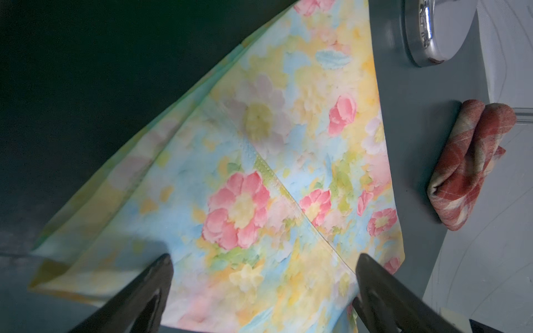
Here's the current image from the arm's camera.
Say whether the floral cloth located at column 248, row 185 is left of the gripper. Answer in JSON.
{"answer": true}
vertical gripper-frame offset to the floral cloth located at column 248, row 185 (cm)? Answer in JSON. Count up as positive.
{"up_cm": 2.2}
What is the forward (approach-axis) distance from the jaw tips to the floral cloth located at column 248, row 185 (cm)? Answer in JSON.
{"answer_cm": 3.7}
